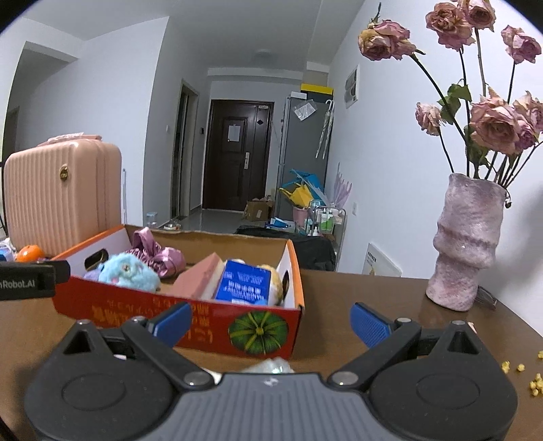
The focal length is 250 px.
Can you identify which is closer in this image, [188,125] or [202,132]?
[188,125]

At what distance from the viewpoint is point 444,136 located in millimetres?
691

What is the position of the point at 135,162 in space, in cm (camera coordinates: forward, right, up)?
(234.5, -147.9, 89.4)

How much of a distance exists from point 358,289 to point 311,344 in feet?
0.624

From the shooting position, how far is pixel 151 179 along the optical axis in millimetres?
2621

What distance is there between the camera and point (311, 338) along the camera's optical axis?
296mm

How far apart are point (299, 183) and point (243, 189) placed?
7.313 ft

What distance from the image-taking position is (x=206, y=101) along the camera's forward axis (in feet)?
12.874

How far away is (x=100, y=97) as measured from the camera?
205.2 centimetres

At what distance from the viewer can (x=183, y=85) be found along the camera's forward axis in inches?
113.67

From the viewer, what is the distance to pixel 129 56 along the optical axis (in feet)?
6.303

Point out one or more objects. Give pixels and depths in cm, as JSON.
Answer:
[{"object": "brown wooden table", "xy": [390, 299], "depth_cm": 41.0}]

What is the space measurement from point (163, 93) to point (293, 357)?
3.123m

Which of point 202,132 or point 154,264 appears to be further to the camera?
point 202,132

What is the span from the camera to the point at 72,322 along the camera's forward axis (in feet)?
0.787

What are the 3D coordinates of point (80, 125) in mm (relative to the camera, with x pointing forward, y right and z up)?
(2135, -2325, 1444)

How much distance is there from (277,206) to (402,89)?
2.159m
